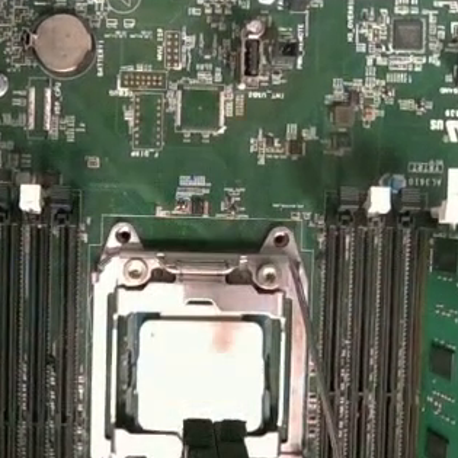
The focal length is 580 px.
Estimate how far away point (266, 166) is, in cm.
20.5
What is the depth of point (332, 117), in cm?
20.5
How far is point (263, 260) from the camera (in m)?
0.200
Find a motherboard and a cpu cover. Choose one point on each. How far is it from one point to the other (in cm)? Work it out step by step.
Motherboard: at (204, 156), depth ≈ 20.5 cm
Cpu cover: at (198, 288), depth ≈ 19.9 cm
Offset across the image ≈ 4.6 cm
Depth offset = 20.5 − 19.9 = 0.6 cm
Total distance = √(offset across the image² + depth offset²) = √(4.6² + 0.6²) = 4.6 cm
